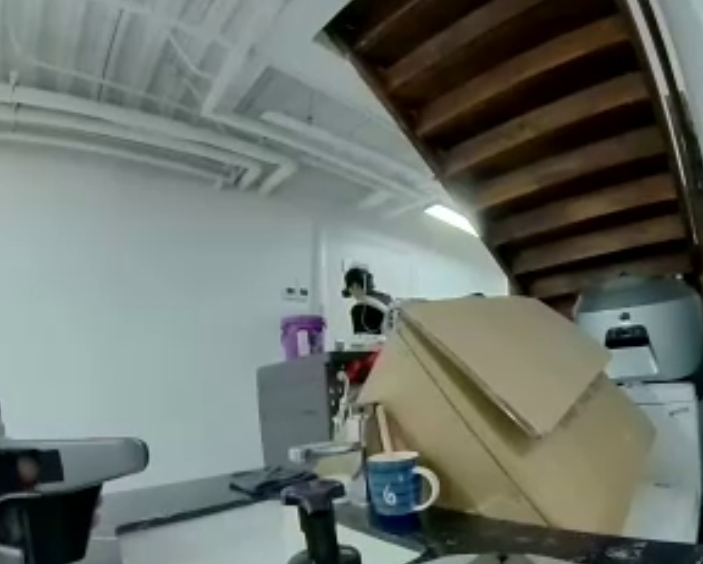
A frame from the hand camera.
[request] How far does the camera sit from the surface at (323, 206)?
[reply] 3.282 m
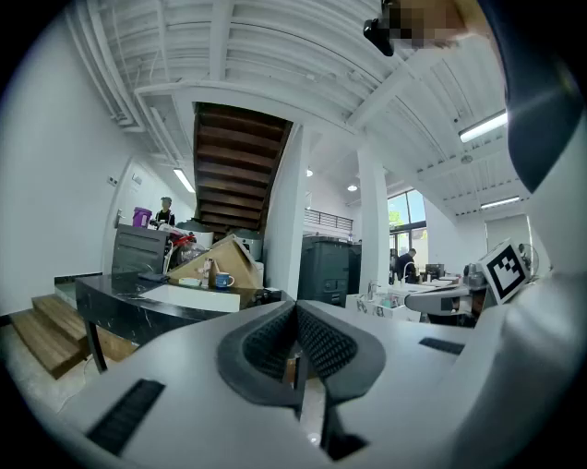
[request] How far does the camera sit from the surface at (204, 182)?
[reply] 1.951 m
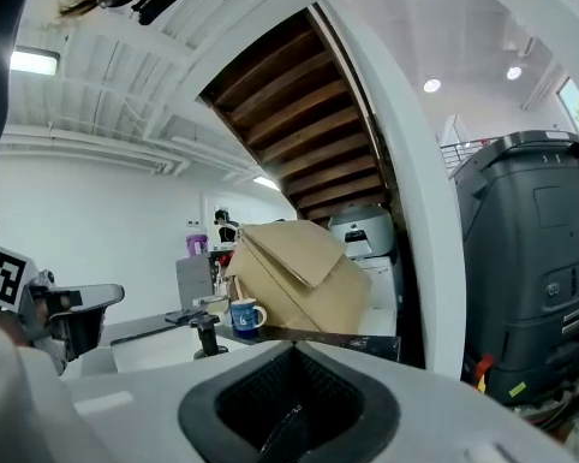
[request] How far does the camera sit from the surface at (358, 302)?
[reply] 0.573 m
